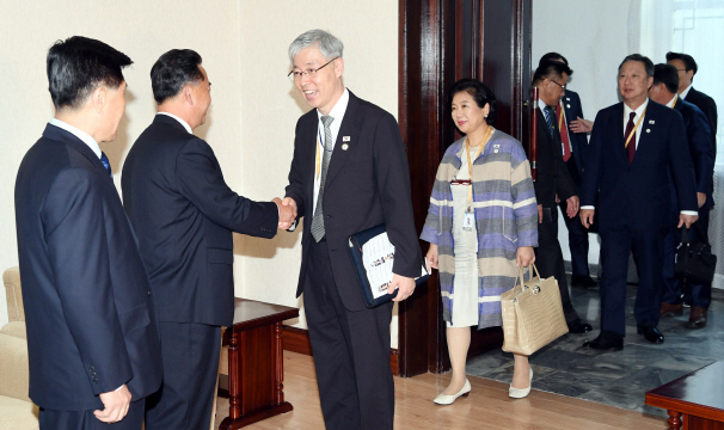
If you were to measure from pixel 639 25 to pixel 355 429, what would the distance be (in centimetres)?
580

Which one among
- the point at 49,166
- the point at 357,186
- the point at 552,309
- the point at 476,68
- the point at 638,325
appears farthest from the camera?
the point at 638,325

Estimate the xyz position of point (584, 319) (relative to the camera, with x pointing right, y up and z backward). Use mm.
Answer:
(1813, -850, -5691)

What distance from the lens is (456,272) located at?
3.62 metres

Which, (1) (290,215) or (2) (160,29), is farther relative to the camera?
(2) (160,29)

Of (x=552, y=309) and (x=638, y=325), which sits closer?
(x=552, y=309)

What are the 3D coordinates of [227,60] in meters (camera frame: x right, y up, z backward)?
(-0.92, 1.06, -4.77)

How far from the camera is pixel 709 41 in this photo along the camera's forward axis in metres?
6.66

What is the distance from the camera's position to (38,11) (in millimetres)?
3654

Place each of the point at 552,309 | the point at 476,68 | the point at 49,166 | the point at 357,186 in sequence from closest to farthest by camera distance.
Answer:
1. the point at 49,166
2. the point at 357,186
3. the point at 552,309
4. the point at 476,68

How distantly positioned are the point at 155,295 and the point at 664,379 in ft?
9.96

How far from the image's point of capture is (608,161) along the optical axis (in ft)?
15.4

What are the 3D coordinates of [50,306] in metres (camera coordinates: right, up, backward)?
(-0.77, -0.23, -1.73)

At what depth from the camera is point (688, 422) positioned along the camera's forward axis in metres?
2.43

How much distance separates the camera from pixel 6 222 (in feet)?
11.9

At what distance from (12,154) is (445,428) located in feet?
8.47

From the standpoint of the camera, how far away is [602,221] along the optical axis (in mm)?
4684

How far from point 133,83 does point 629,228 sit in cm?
326

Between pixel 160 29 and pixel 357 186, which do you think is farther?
pixel 160 29

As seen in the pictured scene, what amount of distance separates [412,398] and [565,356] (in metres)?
1.29

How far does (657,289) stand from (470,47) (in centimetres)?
212

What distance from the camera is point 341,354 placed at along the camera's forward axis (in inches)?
112

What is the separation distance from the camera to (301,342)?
4652mm
